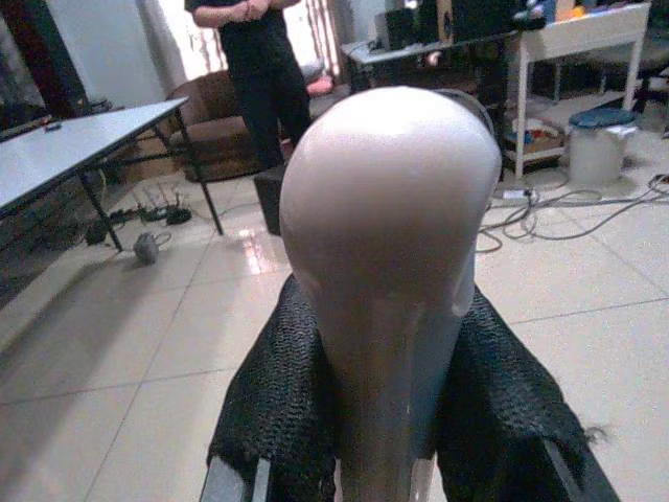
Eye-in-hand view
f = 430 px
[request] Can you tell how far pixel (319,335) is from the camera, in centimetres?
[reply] 6.4cm
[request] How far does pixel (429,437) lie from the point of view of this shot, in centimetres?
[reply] 7.2cm
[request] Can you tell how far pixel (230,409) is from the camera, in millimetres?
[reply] 60mm
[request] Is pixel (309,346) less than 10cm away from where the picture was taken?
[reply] yep
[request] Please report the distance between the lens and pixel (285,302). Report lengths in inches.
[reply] 2.8in
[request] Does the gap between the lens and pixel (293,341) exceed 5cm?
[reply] yep
